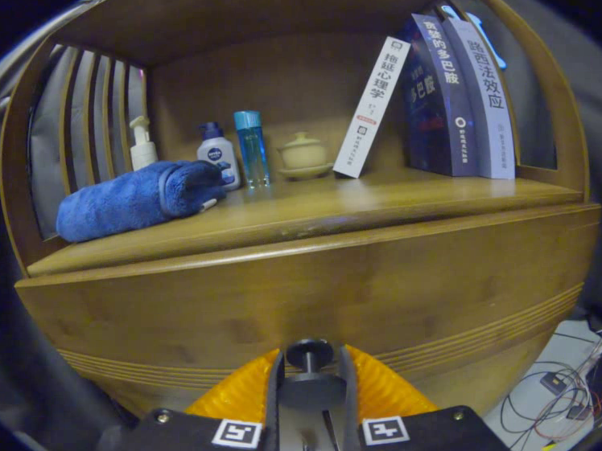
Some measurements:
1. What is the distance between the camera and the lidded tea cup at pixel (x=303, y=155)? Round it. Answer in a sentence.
In this image, the depth of the lidded tea cup at pixel (x=303, y=155) is roughly 15 in.
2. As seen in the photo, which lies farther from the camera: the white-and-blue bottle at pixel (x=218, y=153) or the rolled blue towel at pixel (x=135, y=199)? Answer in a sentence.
As for the white-and-blue bottle at pixel (x=218, y=153) and the rolled blue towel at pixel (x=135, y=199), the farther away is the white-and-blue bottle.
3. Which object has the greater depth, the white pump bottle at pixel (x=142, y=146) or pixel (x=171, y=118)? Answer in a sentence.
Of the white pump bottle at pixel (x=142, y=146) and pixel (x=171, y=118), the one with the larger depth is pixel (x=171, y=118).
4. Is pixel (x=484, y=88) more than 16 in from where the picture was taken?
no
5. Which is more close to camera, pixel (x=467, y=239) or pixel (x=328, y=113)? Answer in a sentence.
Of pixel (x=467, y=239) and pixel (x=328, y=113), nearest the camera position is pixel (x=467, y=239).
